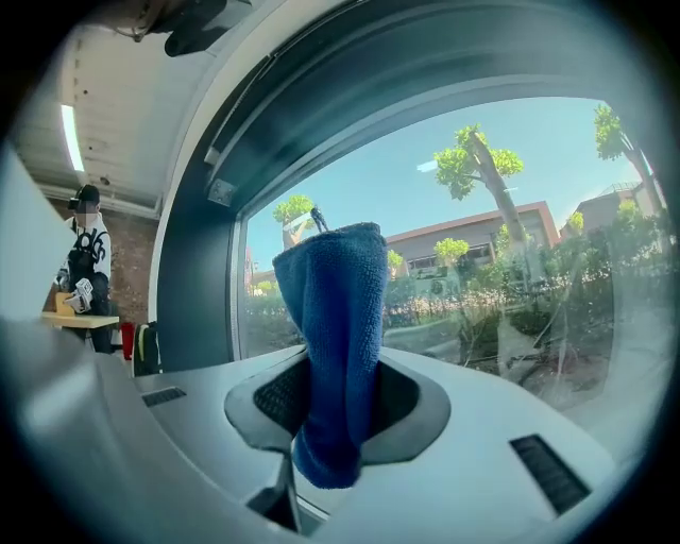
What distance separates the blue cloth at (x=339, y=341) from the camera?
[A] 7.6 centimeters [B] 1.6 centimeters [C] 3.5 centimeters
A
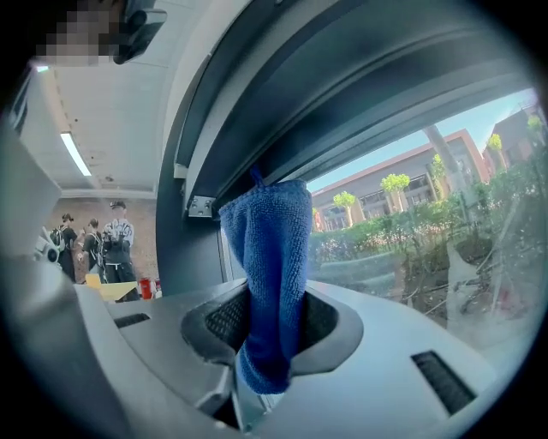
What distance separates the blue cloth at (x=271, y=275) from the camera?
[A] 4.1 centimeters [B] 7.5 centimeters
B
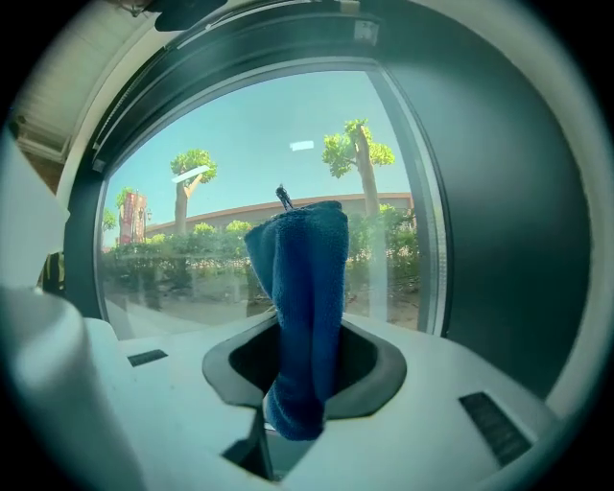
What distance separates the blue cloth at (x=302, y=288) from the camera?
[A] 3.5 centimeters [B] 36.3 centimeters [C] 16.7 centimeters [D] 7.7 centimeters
D
